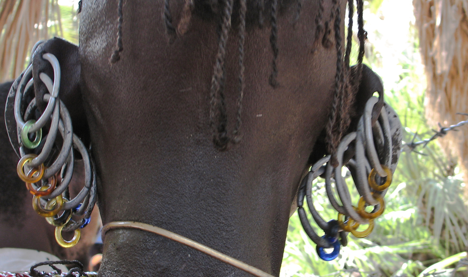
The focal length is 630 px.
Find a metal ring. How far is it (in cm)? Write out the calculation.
Pixel: (341, 180)
Opposite edges: (341, 139), (355, 220)
Apparent size = √((355 − 341)² + (220 − 139)²) = 82 px
Real size ≈ 4.7 cm
Distance = focal length × real size ÷ apparent size = 630 × 4.7 ÷ 82 = 36.1 cm
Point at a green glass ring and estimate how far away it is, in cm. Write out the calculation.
Pixel: (26, 138)
Opposite edges: (28, 120), (32, 149)
Apparent size = √((32 − 28)² + (149 − 120)²) = 29 px
Real size ≈ 1.6 cm
Distance = focal length × real size ÷ apparent size = 630 × 1.6 ÷ 29 = 34.8 cm
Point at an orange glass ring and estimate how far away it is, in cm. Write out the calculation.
Pixel: (35, 173)
Opposite edges: (21, 158), (38, 181)
Apparent size = √((38 − 21)² + (181 − 158)²) = 29 px
Real size ≈ 1.6 cm
Distance = focal length × real size ÷ apparent size = 630 × 1.6 ÷ 29 = 34.8 cm
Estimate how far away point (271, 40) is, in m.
0.317
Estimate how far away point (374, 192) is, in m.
0.374
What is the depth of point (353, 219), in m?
0.364
